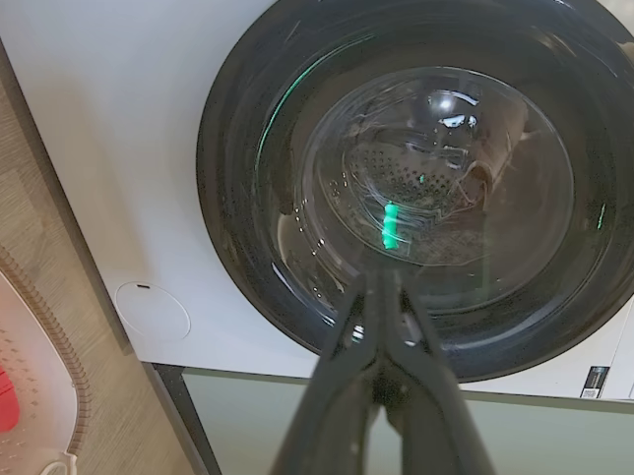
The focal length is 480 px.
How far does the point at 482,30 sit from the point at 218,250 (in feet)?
1.171

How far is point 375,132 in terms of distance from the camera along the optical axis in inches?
19.44

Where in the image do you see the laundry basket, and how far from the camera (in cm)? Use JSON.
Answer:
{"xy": [46, 347], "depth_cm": 48.3}

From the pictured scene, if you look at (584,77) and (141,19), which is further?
(141,19)

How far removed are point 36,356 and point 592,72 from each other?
55.3 centimetres

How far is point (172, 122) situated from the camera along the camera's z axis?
530mm

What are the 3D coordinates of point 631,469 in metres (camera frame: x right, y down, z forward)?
(0.488, 0.366, 0.689)

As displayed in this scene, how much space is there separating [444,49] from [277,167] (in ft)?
0.669

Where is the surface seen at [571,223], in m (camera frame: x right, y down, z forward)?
(0.263, -0.014, 0.468)

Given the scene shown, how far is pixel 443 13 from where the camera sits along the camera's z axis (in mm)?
371

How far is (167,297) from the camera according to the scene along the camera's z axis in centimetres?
69.1

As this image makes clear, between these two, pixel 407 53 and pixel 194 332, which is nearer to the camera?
pixel 407 53

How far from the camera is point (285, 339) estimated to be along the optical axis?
677 mm

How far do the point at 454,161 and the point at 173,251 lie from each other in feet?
1.193

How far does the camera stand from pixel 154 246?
0.642m

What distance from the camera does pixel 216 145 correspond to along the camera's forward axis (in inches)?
19.29

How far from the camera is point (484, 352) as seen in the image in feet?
1.841

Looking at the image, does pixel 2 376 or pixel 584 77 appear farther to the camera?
pixel 2 376
